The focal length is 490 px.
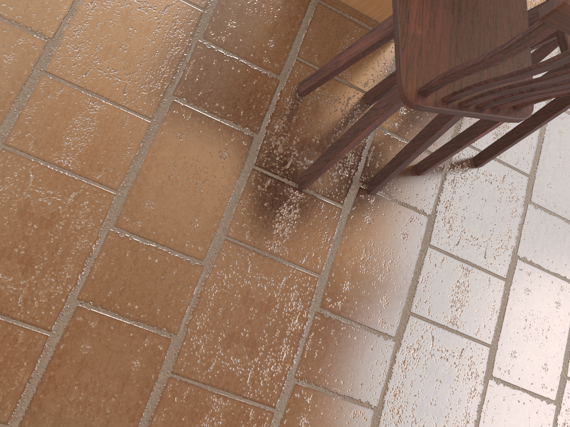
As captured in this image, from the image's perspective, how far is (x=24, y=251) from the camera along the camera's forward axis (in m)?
1.64

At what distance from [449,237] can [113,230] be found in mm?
1370

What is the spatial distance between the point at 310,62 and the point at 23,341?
1.50m

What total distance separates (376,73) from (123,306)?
1.41 metres

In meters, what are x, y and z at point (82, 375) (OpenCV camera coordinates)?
(-0.67, 0.53, 1.63)

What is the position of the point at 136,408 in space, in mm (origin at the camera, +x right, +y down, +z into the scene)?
(-498, 657, 1657)

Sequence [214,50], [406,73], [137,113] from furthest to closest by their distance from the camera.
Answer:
[214,50], [137,113], [406,73]

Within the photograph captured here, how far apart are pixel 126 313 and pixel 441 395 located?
128cm

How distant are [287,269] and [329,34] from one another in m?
1.03

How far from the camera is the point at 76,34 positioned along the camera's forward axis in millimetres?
1814

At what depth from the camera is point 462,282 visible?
2.11 meters

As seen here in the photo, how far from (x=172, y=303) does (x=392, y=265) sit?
893mm

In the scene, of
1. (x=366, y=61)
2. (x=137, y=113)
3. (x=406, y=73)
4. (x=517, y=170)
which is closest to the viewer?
(x=406, y=73)

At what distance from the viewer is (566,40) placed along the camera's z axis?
135 centimetres

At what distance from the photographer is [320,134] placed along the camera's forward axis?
2035mm

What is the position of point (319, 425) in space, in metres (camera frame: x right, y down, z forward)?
(0.13, 0.79, 1.83)

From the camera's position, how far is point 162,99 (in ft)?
6.13

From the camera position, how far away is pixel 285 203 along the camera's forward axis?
6.36ft

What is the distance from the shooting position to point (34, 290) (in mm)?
1630

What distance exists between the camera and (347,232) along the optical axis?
1.99 m

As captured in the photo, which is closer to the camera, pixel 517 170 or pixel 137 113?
pixel 137 113

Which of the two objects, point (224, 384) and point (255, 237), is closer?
point (224, 384)

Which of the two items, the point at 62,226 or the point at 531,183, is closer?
the point at 62,226
